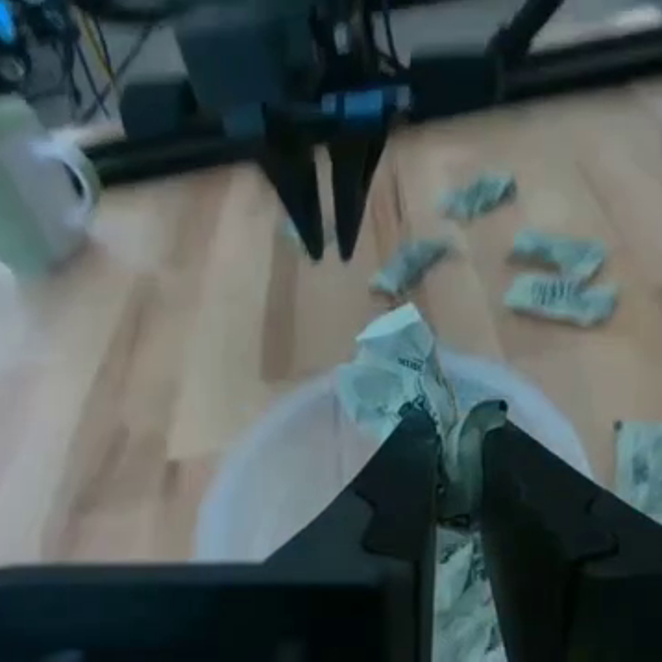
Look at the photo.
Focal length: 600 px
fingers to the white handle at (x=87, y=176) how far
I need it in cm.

about 41.2 centimeters

